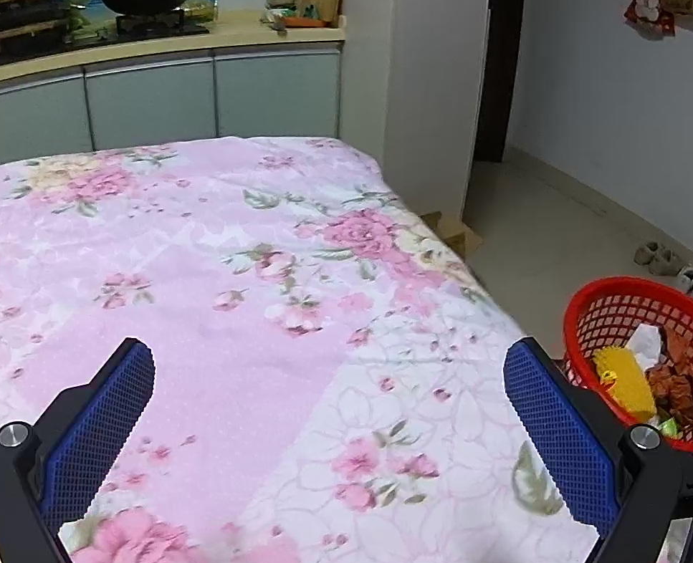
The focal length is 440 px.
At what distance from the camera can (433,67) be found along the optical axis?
1035 mm

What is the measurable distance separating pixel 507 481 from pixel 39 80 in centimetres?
125.2

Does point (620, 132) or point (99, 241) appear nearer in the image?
point (99, 241)

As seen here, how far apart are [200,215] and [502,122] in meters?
2.38

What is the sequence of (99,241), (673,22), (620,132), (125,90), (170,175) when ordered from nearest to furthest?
1. (99,241)
2. (170,175)
3. (125,90)
4. (673,22)
5. (620,132)

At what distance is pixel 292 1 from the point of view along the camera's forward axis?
4.536 feet

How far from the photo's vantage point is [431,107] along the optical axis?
1.10 meters

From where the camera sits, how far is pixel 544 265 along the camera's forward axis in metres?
1.58

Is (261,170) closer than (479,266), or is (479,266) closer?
(261,170)

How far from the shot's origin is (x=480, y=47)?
105.4cm

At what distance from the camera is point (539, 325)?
1309 millimetres

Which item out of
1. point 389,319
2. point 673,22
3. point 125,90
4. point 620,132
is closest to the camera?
point 389,319

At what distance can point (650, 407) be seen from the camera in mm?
300

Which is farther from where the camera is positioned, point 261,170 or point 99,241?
point 261,170

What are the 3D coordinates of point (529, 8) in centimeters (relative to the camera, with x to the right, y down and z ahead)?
(104.3, -145.6, 194.2)

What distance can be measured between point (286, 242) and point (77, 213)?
0.22 metres

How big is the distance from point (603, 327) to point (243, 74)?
1084mm

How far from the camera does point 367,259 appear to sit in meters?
0.34

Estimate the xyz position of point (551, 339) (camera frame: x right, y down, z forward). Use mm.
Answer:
(628, 194, 1254)

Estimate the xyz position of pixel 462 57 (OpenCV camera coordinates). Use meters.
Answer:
(0.321, -0.591, 1.051)

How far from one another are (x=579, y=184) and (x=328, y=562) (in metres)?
2.36

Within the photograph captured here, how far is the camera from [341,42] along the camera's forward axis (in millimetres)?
1154

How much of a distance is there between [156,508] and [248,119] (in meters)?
1.17
